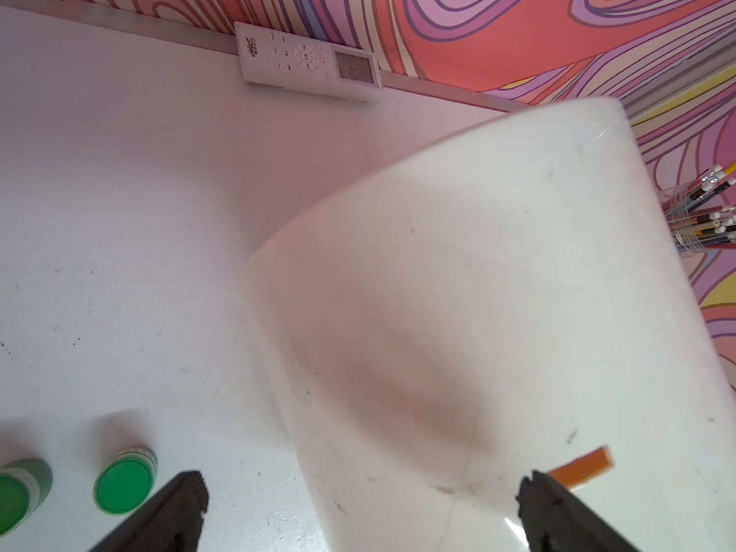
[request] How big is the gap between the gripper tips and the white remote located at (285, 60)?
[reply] around 368 millimeters
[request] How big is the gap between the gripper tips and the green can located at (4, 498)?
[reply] around 236 millimeters
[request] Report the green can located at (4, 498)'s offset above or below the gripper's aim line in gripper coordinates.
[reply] 96 millimeters down
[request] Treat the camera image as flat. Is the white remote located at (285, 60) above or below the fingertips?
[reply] above
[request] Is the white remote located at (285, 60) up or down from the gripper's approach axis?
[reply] up
